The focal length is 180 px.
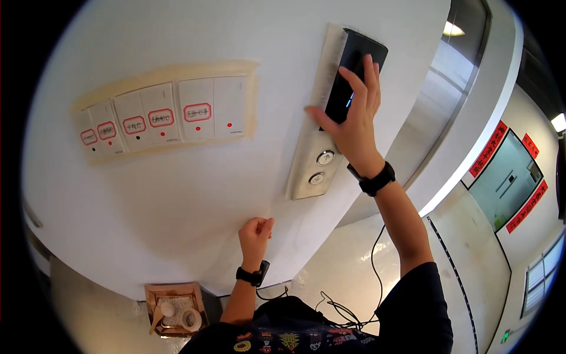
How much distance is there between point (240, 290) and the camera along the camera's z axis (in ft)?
1.07

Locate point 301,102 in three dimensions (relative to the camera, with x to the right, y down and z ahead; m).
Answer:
(0.008, -0.104, 0.231)

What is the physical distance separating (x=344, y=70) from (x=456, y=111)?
5.511ft

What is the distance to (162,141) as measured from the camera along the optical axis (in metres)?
0.18

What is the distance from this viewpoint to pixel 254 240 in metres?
0.36

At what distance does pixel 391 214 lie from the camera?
0.26 metres

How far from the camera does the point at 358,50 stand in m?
0.19

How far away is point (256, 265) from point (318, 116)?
31.8cm

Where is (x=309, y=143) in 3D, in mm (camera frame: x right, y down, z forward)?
(22, -56, 282)

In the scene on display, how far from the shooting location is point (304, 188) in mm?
368

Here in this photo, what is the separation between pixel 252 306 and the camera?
0.33 m

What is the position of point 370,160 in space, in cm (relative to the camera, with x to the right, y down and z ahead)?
(10.5, -2.6, 23.8)

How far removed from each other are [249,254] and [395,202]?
30.3 centimetres

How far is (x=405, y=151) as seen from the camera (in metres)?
1.36

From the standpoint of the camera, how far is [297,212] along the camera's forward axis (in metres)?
0.47

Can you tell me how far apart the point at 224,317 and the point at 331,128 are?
0.43m

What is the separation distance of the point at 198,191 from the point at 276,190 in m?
0.15

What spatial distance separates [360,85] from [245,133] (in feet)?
0.52
